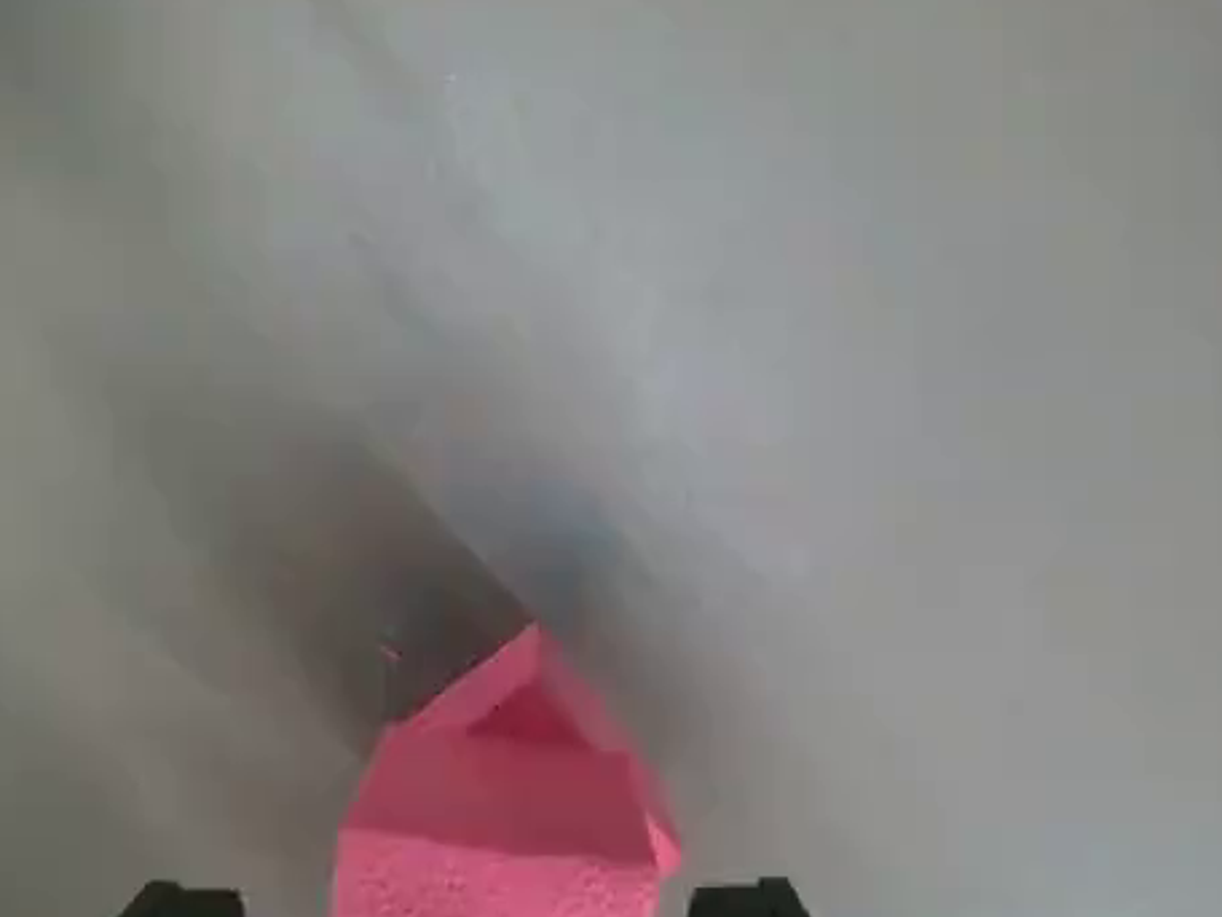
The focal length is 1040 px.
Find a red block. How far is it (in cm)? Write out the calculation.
Location: (510, 845)
Edges: (340, 861), (657, 895)
Apparent size = sqrt((657 - 340)^2 + (895 - 861)^2) = 319 px
Real size ≈ 5.8 cm
Depth = focal length * real size / apparent size = 1040 * 5.8 / 319 = 18.9 cm
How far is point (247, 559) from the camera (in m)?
0.301
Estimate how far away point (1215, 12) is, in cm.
27.6
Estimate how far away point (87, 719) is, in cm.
31.0
